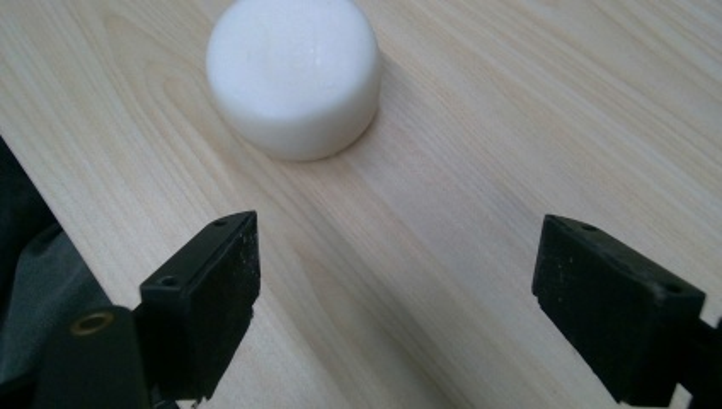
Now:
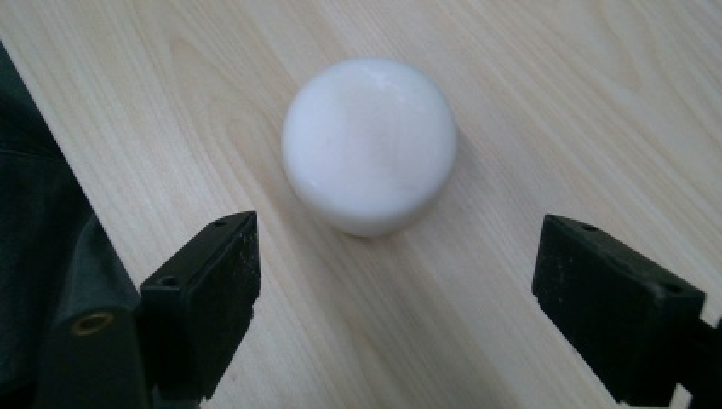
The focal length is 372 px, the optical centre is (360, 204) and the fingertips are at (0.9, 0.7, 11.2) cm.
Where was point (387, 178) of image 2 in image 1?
[307, 81]
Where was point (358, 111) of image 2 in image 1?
[274, 26]
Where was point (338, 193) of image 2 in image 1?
[259, 101]
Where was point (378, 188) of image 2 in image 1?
[299, 91]
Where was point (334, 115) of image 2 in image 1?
[251, 32]
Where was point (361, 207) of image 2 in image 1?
[284, 109]
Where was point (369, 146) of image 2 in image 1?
[287, 55]
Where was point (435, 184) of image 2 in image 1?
[356, 81]
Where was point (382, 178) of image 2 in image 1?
[302, 82]
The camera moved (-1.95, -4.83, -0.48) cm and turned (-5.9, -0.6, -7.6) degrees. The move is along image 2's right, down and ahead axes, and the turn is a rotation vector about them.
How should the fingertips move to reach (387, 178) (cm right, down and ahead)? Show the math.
Same point in image 1: (307, 81)
Lens distortion: small
Without the rotation = (307, 81) rotated by (5.9, 0.6, 7.6) degrees = (329, 31)
Shift in y = 31 - 178 = -147 px
Pixels from centre = 31 - 204 = -173 px
Depth = (focal length · move down - pixels from centre · move ahead) / shift = (372 · (-4.83) - (-173) · (-0.48)) / (-147) = (-1796.76 - 83.04) / (-147) = -1879.8 / (-147) = 12.8 cm
Right of the camera = (x - centre x) · depth / focal length = (387 - 360) · 12.8 / 372 = 0.9 cm
Down from the camera = (y - centre y) · depth / focal length = (178 - 204) · 12.8 / 372 = -0.9 cm
Offset = (right, down, depth) - fingertips = (0.9, -0.9, 12.8) - (0.9, 0.7, 11.2) = (0.0, -1.6, 1.6) cm
Would the fingertips close on that exact spot? no
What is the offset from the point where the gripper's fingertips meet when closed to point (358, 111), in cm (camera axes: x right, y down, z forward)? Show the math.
Same point in image 1: (274, 26)
Lens distortion: small
Without the rotation = (274, 26) rotated by (5.9, 0.6, 7.6) degrees = (301, -34)
Shift in y = -34 - 111 = -145 px
Pixels from centre = -34 - 204 = -238 px
Depth = (focal length · move down - pixels from centre · move ahead) / shift = (372 · (-4.83) - (-238) · (-0.48)) / (-145) = (-1796.76 - 114.24) / (-145) = -1911 / (-145) = 13.2 cm
Right of the camera = (x - centre x) · depth / focal length = (358 - 360) · 13.2 / 372 = -0.1 cm
Down from the camera = (y - centre y) · depth / focal length = (111 - 204) · 13.2 / 372 = -3.3 cm
Offset = (right, down, depth) - fingertips = (-0.1, -3.3, 13.2) - (0.9, 0.7, 11.2) = (-1.0, -4.0, 2.0) cm
Would the fingertips close on that exact spot? no
